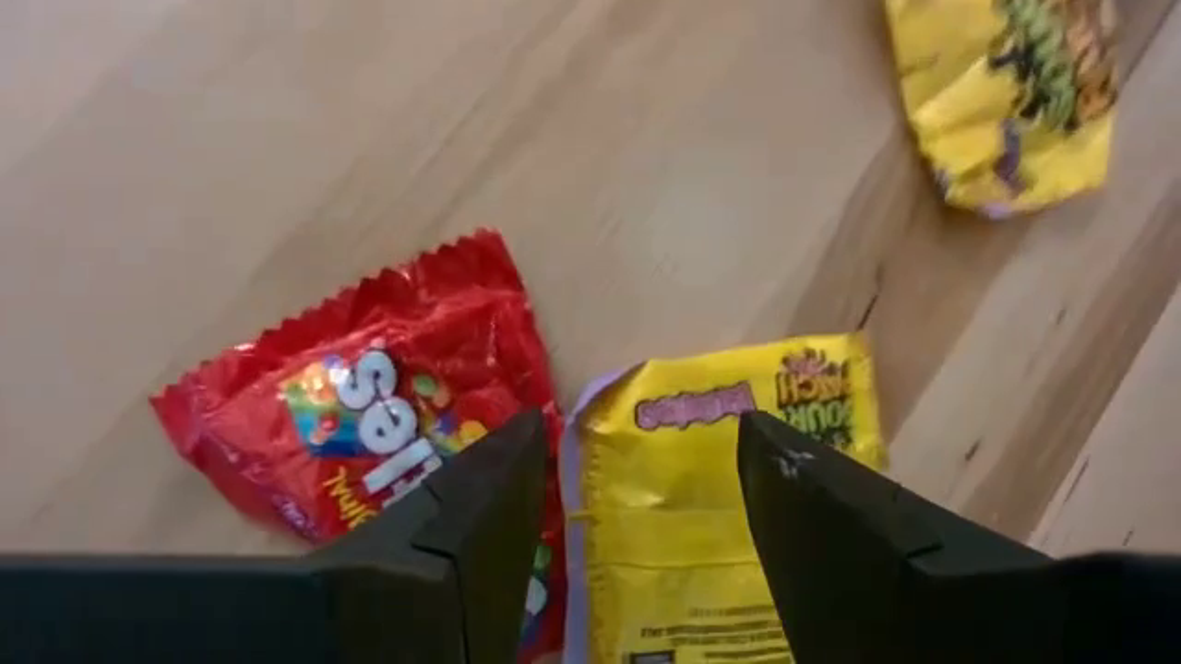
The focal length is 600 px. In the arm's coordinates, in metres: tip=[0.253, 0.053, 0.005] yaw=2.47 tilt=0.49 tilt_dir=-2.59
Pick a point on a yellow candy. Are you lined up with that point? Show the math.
Yellow candy: pixel (720, 482)
Spot straight below the gripper: (648, 441)
Error right in the picture ≈ 0.014 m
Error up in the picture ≈ -0.008 m
Picture right, in the arm's axes = (cos(yaw), sin(yaw)) = (cos(2.47), sin(2.47)) = (-0.783, 0.622)
Picture up, in the arm's axes = (-sin(yaw), cos(yaw)) = (-0.622, -0.783)
Move = error right × picture right + error up × picture up = 0.014 × (-0.783, 0.622) + (-0.008) × (-0.622, -0.783) = (-0.006, 0.015) m
Target = tip + move = (0.253, 0.053) + (-0.006, 0.015) = (0.247, 0.068) m
Length of the move = √((-0.006)² + 0.015²) = 0.016 m
Lined up (within 0.02 m)? 0.016 < 0.02, so yes
